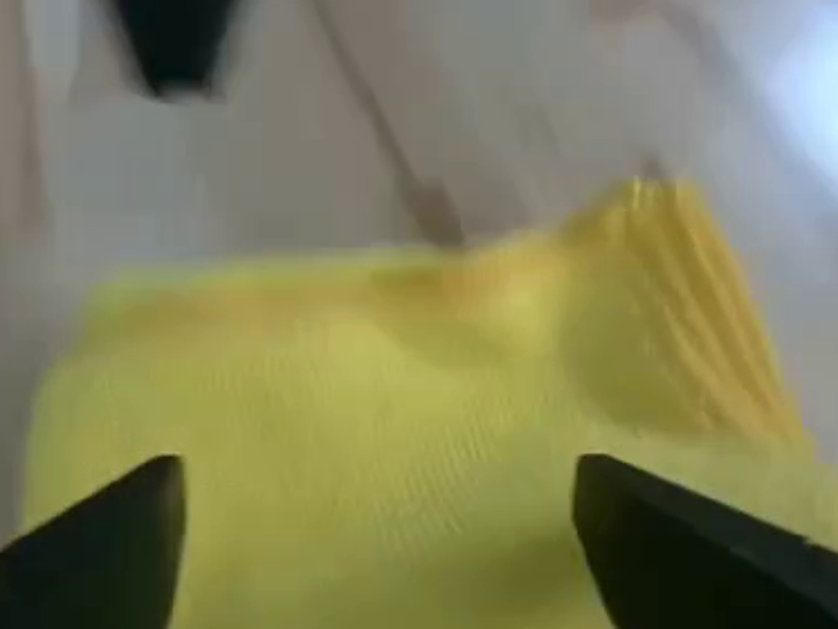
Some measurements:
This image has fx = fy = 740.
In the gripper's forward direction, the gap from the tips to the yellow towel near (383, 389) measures 2 inches.
